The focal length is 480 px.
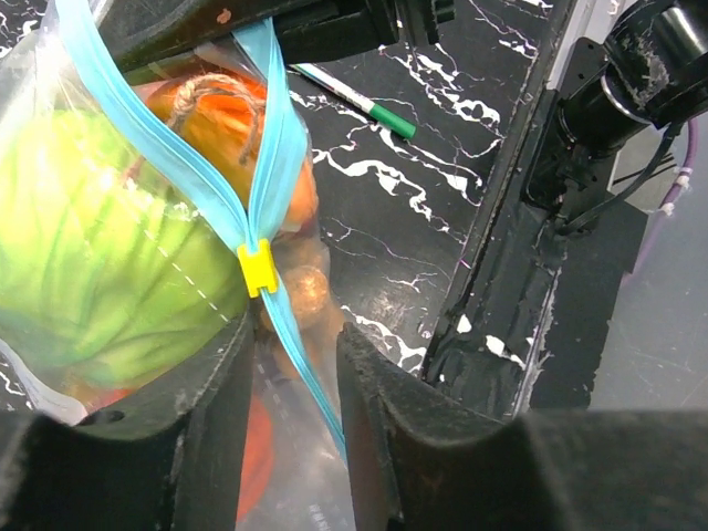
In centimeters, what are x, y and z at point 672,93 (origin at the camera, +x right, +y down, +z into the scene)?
(21.6, -11.7, 35.0)

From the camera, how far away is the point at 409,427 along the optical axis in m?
0.07

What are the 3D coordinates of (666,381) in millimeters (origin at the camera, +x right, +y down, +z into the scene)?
(252, 94, 414)

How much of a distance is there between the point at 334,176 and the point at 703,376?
346 millimetres

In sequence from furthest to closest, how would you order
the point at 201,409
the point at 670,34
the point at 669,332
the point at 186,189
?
the point at 669,332
the point at 670,34
the point at 186,189
the point at 201,409

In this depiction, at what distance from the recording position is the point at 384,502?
7.8cm

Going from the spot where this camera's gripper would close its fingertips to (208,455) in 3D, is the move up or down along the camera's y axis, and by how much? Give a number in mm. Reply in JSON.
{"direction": "down", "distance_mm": 17}

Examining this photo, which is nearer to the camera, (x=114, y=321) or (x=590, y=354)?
(x=114, y=321)

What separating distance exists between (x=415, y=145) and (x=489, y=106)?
8.8cm

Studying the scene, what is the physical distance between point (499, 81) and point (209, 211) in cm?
40.3

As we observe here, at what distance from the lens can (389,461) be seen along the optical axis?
0.07 m

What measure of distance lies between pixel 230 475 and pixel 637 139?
499 mm

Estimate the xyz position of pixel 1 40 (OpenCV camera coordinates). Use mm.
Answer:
(-277, -178, 346)

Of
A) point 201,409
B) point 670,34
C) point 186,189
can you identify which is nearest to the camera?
point 201,409

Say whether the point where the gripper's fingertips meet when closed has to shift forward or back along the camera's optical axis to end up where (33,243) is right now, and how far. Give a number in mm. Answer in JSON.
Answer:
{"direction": "back", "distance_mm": 19}

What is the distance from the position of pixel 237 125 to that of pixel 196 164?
0.02 metres

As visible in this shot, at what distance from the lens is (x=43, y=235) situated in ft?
0.42

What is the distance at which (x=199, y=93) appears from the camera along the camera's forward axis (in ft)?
0.46

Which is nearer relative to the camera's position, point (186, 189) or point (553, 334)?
point (186, 189)

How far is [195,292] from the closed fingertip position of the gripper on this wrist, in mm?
32

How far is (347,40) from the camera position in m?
0.14

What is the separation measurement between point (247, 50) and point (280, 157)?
3.2 cm

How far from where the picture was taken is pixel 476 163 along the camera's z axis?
0.43 meters

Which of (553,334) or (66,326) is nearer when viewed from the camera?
(66,326)

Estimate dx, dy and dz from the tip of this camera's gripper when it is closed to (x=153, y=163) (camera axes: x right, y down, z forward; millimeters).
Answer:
(-37, -49, -19)

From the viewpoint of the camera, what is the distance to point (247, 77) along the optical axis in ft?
0.46

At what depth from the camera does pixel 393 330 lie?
36.4 cm
